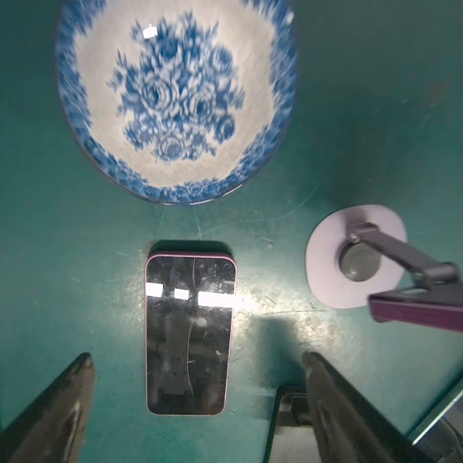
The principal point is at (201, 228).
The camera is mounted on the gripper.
From the gripper camera's point of view, where exactly is the cracked-screen phone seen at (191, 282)? Please answer with x, y, z in m using the axes x right, y up, z backward.
[-0.006, -0.043, -0.204]
